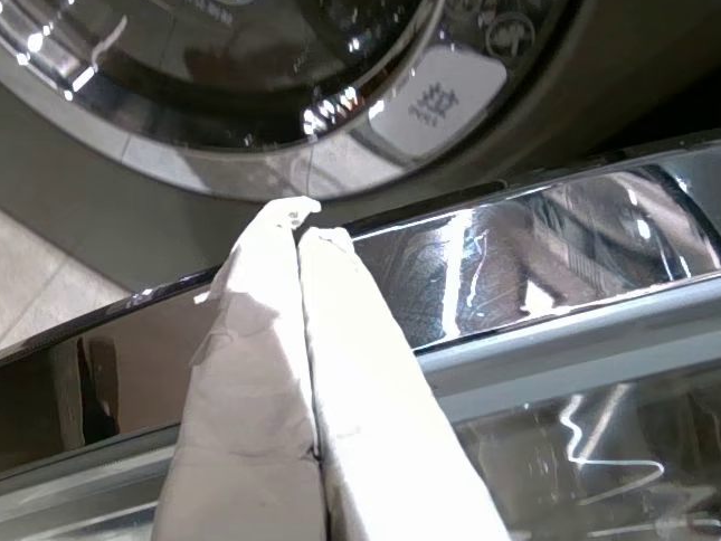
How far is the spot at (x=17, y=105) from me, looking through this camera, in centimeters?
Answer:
63.2 centimeters
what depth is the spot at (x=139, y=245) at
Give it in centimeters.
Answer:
80.6 centimeters
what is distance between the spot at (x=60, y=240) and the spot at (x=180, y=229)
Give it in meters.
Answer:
0.223 meters
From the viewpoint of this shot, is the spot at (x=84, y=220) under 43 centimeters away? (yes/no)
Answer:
no
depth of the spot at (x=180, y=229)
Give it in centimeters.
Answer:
74.0 centimeters
